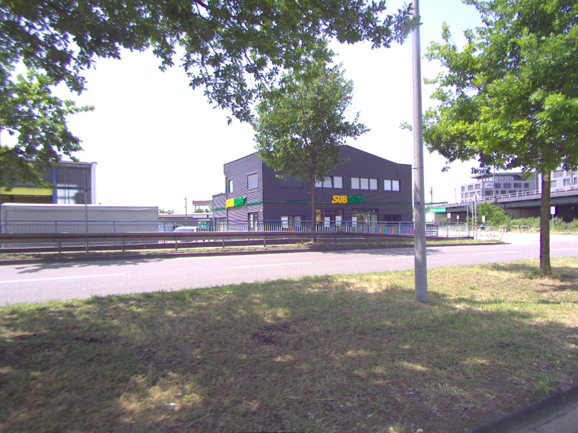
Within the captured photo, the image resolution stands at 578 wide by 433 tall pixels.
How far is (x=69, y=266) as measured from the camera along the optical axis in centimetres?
932

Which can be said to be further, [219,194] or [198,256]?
[219,194]

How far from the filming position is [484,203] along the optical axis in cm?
7277

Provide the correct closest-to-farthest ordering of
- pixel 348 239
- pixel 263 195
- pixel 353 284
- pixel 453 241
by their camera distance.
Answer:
pixel 353 284, pixel 348 239, pixel 453 241, pixel 263 195

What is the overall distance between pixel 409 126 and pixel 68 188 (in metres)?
25.3

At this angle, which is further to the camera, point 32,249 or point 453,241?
point 453,241

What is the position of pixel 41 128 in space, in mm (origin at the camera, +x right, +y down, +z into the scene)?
(-7810, -2656, 10909)

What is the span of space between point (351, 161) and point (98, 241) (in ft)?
78.8

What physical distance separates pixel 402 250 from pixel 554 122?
9.51 metres

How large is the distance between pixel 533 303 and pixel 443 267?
3.84 metres

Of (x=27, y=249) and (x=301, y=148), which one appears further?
(x=301, y=148)

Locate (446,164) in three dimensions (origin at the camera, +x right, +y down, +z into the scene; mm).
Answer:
(4545, -1450, 10479)

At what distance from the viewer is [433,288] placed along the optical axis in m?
7.15

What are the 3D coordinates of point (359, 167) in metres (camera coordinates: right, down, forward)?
(6.71, -4.45, 34.06)

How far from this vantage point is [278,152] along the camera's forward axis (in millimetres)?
16475

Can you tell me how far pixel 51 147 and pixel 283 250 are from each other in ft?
29.9

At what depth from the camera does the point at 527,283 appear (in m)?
7.84

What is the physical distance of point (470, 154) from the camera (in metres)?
9.68

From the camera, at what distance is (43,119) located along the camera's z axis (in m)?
10.8

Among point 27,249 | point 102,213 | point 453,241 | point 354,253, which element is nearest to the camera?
point 27,249

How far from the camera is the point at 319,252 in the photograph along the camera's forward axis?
46.6 ft

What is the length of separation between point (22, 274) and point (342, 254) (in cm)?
1005

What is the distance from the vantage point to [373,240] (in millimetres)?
18502
